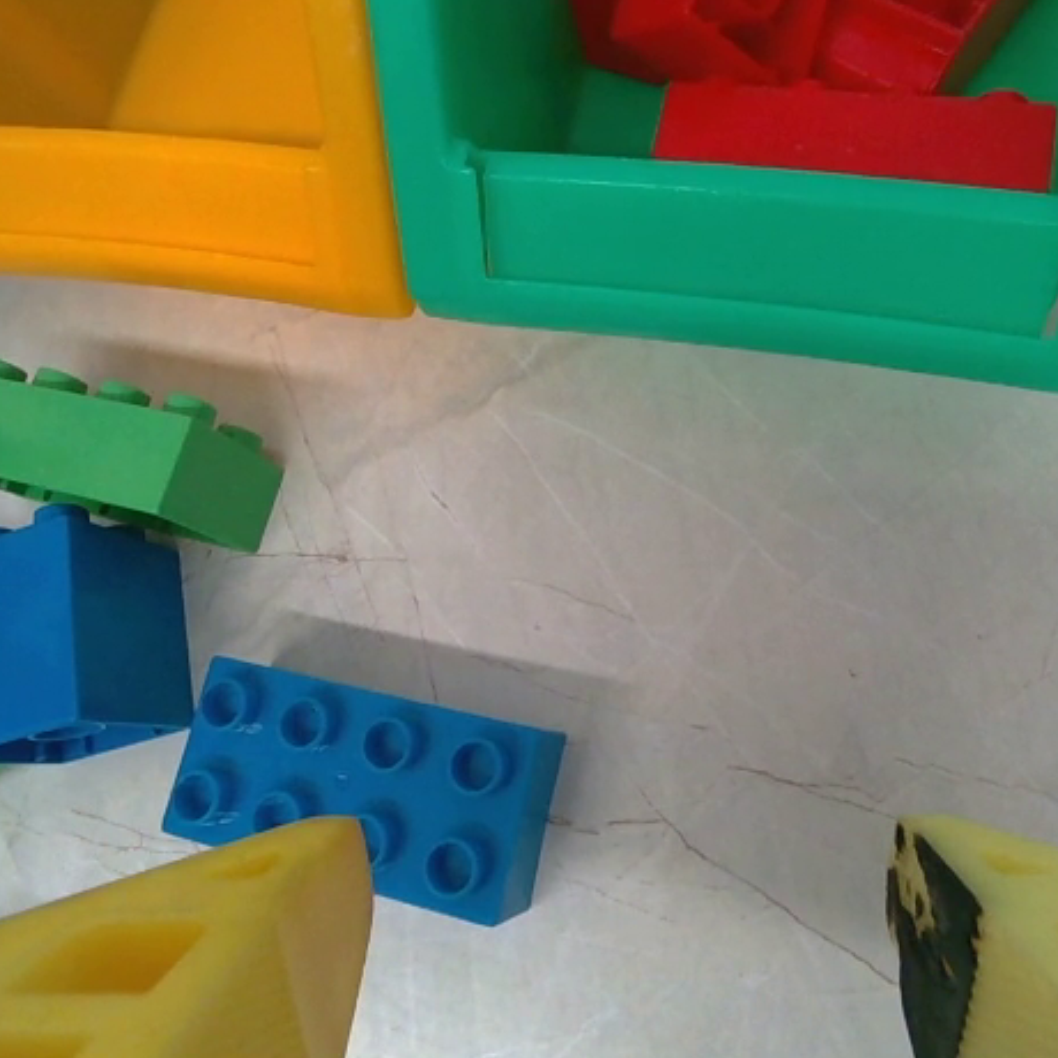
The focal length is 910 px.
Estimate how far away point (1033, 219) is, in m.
0.127
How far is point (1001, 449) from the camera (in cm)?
16.4
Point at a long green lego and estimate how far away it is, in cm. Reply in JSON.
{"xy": [166, 472], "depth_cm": 16.2}
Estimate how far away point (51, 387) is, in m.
0.176
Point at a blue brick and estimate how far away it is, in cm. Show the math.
Position in the image: (447, 790)
Edge pixels: (184, 752), (543, 833)
Size in pixels = √((543 - 184)² + (833 - 752)²) = 368 px
True size ≈ 6.6 cm
Depth = focal length · true size / size in pixels = 910 · 6.6 / 368 = 16.3 cm
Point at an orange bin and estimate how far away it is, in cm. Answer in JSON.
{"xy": [175, 150], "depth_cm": 16.0}
